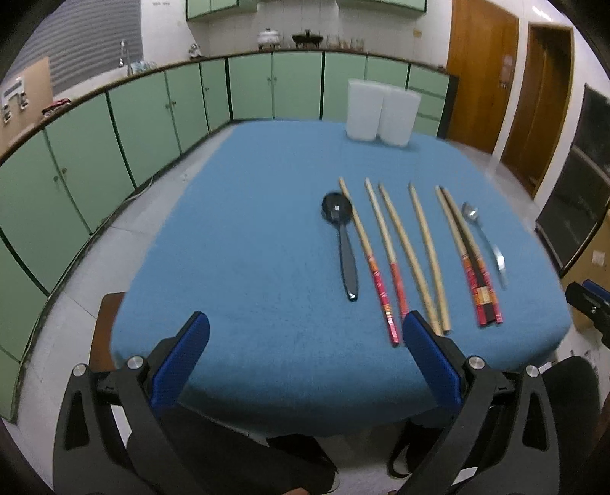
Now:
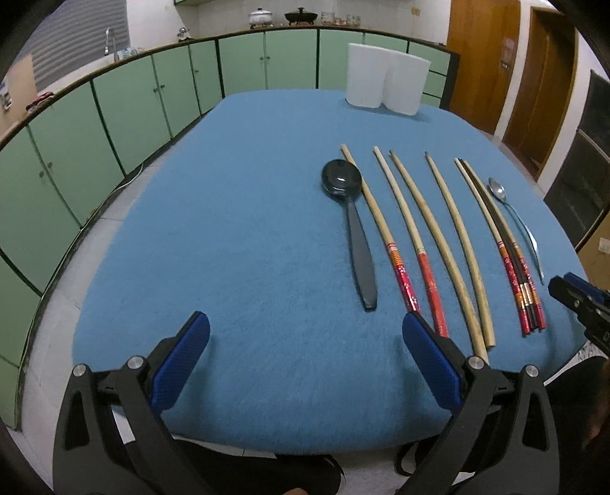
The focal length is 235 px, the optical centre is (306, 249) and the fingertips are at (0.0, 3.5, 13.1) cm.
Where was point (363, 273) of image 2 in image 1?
[348, 277]
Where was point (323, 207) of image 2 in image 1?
[321, 229]
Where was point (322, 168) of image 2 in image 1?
[323, 199]
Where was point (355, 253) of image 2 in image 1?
[344, 264]
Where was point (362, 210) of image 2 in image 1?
[351, 232]
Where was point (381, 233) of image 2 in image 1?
[364, 248]
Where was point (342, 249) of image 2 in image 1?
[334, 261]
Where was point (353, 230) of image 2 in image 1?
[343, 247]
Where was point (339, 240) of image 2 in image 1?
[332, 254]
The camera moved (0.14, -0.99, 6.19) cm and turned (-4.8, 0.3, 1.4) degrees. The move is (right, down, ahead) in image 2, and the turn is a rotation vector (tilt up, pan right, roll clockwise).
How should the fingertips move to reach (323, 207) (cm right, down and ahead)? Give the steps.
In image 1: (321, 229)
Lens distortion: small
Corrected for the turn = (321, 229) rotated by (4.8, -0.3, -1.4) degrees = (319, 209)
Disparity in x = 319 - 323 = -4 px, too small to triangulate
Estimated depth ~ 17.8 cm
Right of the camera = (x - centre x) * depth / focal length = (323 - 306) * 17.8 / 235 = 1.3 cm
Down from the camera = (y - centre y) * depth / focal length = (207 - 249) * 17.8 / 235 = -3.2 cm
Offset = (right, down, depth) - fingertips = (1.3, -3.2, 17.8) - (0.0, 3.5, 13.1) = (1.3, -6.7, 4.7) cm
Between the fingers? no
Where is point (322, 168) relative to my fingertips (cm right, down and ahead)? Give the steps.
In image 1: (323, 199)
Lens distortion: small
Corrected for the turn = (323, 199) rotated by (4.8, -0.3, -1.4) degrees = (321, 178)
Disparity in y = 178 - 168 = 10 px
Pixels from centre = 178 - 249 = -71 px
Depth = (focal length * move down - pixels from centre * move ahead) / disparity = (235 * (-0.99) - (-71) * 6.19) / 10 = (-232.65 - (-439.49)) / 10 = 206.84 / 10 = 20.7 cm
Right of the camera ~ 1.5 cm
Down from the camera ~ -7.4 cm
Offset = (right, down, depth) - fingertips = (1.5, -7.4, 20.7) - (0.0, 3.5, 13.1) = (1.5, -10.9, 7.6) cm
Between the fingers? no
